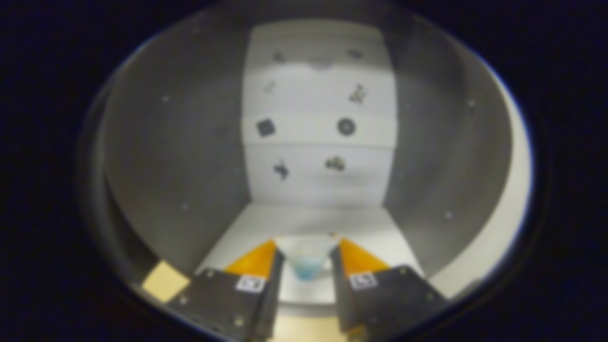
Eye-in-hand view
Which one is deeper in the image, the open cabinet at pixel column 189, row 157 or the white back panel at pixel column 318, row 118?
Probably the white back panel.
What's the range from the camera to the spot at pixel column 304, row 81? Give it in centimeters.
26.9 cm or so.
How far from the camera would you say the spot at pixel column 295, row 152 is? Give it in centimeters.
It's about 32.6 cm away.
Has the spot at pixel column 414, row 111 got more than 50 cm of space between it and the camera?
No
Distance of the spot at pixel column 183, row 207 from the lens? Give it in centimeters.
Roughly 15.5 cm.
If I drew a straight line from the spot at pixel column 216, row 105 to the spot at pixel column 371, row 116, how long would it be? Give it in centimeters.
Approximately 30.1 cm.
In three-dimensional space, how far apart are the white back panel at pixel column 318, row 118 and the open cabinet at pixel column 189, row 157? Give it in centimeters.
24.9 cm or so.
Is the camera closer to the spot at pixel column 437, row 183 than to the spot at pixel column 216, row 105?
Yes
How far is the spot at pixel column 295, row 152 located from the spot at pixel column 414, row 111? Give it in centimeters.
The distance is about 25.9 cm.
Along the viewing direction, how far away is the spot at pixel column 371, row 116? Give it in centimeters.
Somewhere near 28.5 cm.
